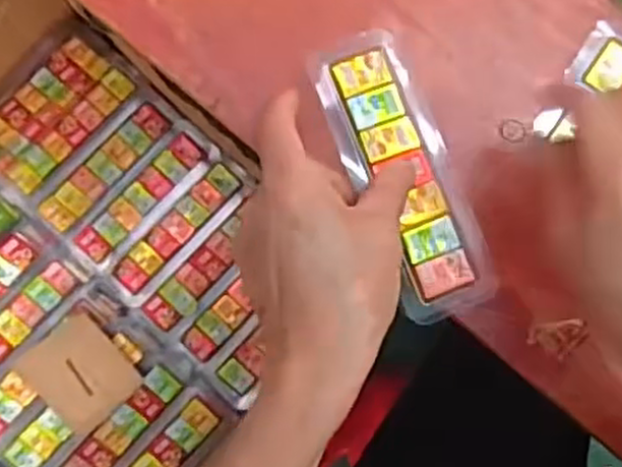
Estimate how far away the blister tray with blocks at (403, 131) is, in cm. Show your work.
Opposite edges: (346, 42), (461, 311)
Actual size ≈ 14.0 cm
Apparent size = √((461 - 346)² + (311 - 42)²) = 293 px
Focal length ≈ 760 px
Distance = focal length × actual size / apparent size = 760 × 14.0 / 293 = 36.3 cm
